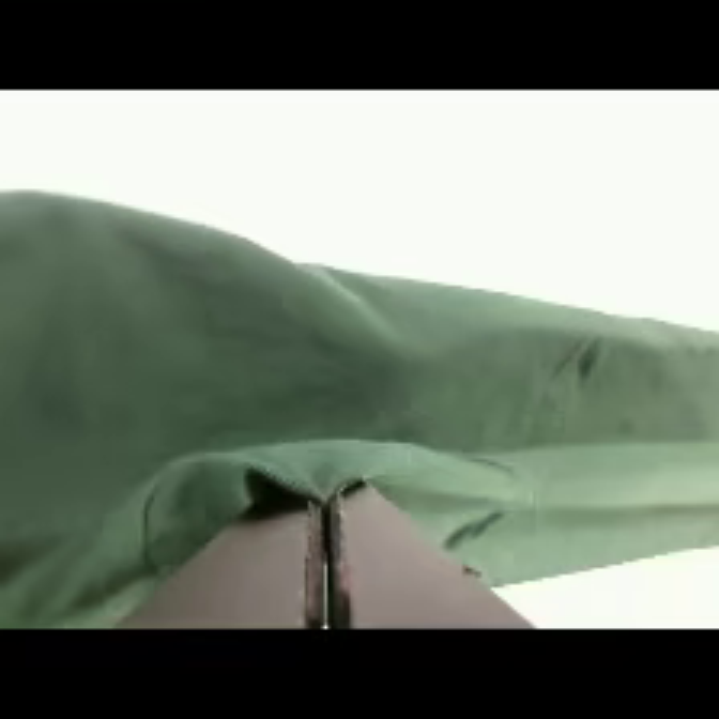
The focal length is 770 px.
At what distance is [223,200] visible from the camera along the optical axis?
254mm

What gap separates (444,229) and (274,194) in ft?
0.291

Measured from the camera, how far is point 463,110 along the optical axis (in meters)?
0.312

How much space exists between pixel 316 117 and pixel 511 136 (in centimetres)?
10.7

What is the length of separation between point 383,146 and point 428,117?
0.082 feet

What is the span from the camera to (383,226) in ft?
0.993

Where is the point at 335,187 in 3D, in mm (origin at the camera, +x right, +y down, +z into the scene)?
(0, -68, 283)

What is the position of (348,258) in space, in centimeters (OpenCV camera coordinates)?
(0.5, -4.4, 29.6)

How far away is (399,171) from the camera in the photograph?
300 mm

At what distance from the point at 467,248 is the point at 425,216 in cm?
3.0

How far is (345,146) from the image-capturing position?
28.0cm

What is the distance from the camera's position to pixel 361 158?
0.939ft

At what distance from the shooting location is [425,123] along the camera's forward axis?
30.1 cm

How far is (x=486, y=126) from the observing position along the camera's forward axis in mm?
322

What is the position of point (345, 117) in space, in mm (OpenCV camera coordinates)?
(4, -91, 276)

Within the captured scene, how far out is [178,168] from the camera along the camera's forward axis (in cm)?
24.1
